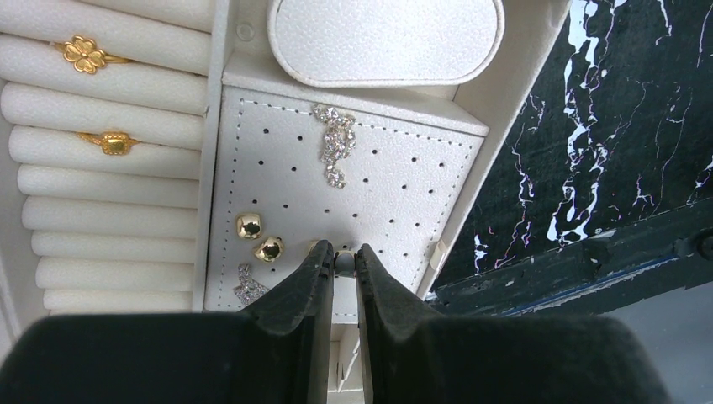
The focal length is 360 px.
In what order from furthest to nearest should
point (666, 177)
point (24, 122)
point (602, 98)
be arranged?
point (666, 177)
point (602, 98)
point (24, 122)

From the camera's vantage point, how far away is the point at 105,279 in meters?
0.149

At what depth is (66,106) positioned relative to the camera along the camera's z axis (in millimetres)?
113

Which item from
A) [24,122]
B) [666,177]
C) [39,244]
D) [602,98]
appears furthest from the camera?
[666,177]

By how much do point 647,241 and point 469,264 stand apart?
18.0 centimetres

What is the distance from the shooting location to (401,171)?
0.141 m

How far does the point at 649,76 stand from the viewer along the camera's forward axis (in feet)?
0.766

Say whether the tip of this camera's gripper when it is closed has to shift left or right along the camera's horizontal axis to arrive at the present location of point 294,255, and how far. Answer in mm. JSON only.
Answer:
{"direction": "left", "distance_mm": 21}

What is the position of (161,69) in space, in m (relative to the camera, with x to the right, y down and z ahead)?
(-0.060, -0.044, 0.115)

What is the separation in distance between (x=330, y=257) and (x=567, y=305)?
0.330 m

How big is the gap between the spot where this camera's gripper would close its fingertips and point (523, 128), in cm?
15.9

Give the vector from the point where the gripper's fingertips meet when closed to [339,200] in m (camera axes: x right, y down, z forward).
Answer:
(-0.002, -0.020, -0.006)

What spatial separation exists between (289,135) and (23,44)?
0.080 m

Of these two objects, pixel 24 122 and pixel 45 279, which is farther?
pixel 45 279

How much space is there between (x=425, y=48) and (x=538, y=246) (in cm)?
24.8

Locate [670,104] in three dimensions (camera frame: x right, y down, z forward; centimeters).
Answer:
(22.3, -7.0, 25.0)

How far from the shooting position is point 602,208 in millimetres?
293

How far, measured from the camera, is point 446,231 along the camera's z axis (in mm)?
158

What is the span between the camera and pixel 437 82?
11.6 cm

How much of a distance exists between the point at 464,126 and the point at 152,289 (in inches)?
5.71

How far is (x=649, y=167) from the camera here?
10.96 inches

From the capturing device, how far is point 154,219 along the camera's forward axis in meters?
0.140

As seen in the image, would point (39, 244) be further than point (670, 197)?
No

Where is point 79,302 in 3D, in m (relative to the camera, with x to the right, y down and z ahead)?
(-0.115, 0.041, 0.153)

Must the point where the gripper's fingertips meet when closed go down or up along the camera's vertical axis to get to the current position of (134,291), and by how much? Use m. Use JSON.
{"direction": "down", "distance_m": 0.020}

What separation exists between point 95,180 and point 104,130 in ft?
0.066

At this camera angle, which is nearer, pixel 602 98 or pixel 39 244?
pixel 39 244
